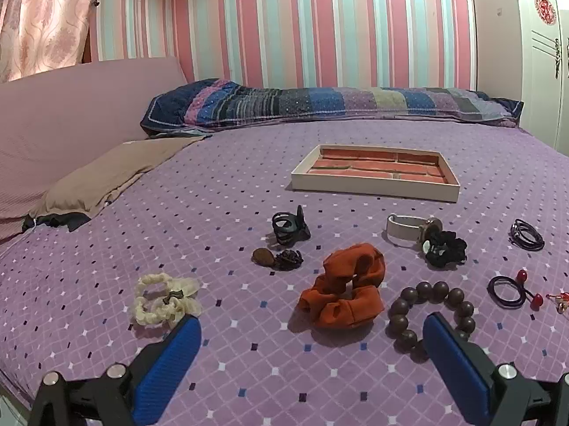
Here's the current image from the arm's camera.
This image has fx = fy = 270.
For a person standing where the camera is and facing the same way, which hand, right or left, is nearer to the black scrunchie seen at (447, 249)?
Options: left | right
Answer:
right
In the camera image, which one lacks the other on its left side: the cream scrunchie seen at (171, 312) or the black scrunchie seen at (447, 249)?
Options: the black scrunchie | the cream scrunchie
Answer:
the cream scrunchie
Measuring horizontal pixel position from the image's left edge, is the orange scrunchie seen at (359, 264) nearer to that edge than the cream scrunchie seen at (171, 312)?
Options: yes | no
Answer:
no
